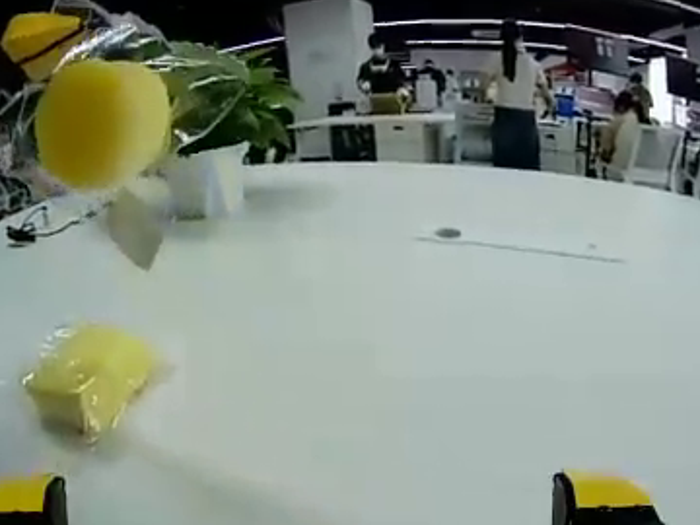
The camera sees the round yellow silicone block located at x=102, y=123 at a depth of 0.16 metres.
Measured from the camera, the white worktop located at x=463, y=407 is 0.26 metres away.
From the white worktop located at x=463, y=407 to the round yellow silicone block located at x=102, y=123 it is 0.28 metres.
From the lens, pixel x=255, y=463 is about 0.22 metres away.
